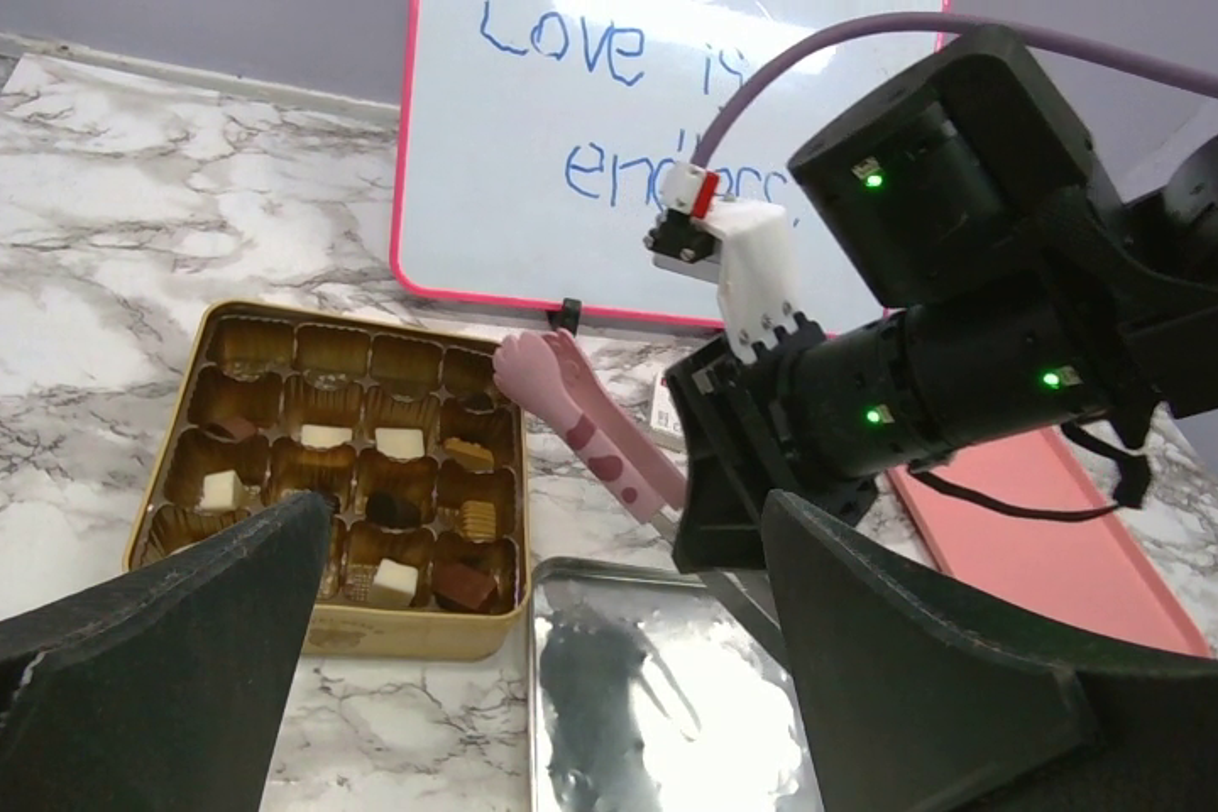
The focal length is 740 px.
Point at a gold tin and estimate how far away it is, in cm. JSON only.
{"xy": [290, 367], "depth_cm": 39.8}
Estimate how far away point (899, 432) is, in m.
0.264
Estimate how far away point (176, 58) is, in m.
0.614
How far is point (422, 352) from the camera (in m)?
0.447
